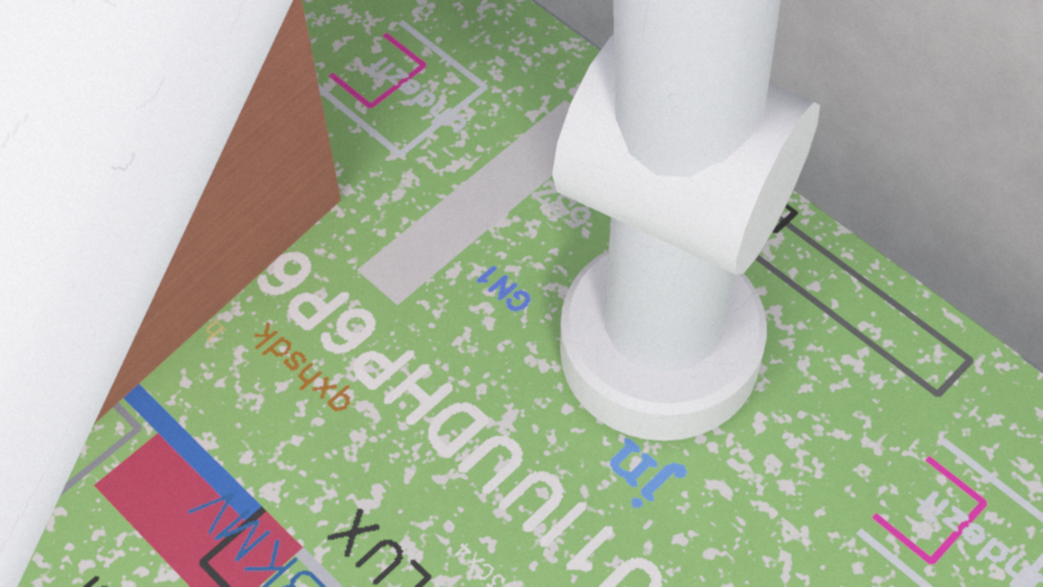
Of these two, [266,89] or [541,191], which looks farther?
[541,191]

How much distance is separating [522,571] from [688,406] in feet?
0.356

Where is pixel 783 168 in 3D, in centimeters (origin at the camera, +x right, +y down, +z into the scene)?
(10.3, -4.9, 60.2)

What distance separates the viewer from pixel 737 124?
1.849 feet

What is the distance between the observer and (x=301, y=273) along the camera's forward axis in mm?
797

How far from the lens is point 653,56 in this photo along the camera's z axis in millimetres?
525

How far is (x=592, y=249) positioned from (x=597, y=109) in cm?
21.2

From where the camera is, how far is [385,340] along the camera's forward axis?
2.543 ft

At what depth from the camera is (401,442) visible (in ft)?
2.445

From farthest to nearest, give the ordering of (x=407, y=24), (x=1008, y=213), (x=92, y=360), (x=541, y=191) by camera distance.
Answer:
(x=1008, y=213) → (x=407, y=24) → (x=541, y=191) → (x=92, y=360)

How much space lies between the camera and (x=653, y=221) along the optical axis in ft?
1.988

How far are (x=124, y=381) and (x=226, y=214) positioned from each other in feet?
0.321

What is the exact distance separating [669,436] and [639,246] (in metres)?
0.129

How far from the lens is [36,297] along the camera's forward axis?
0.177 m

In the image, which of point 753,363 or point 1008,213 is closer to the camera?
point 753,363

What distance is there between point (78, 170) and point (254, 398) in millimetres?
591

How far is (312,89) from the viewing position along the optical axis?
73.7 cm

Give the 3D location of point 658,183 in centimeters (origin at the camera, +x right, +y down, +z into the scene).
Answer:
(5.3, -4.2, 59.3)

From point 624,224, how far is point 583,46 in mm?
259

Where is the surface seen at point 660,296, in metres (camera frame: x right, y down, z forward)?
(0.060, 0.001, 0.668)

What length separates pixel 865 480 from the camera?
732 mm

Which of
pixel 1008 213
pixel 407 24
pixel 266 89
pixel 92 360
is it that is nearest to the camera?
pixel 92 360
